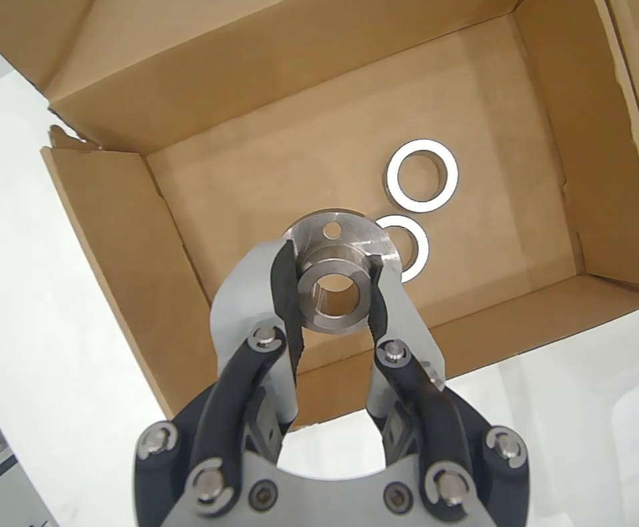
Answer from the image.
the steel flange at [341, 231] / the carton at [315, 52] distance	0.138 m
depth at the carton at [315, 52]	0.204 m
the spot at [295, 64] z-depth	0.208 m
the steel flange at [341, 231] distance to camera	0.139 m
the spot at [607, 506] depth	0.265 m
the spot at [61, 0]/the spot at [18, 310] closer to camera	the spot at [61, 0]
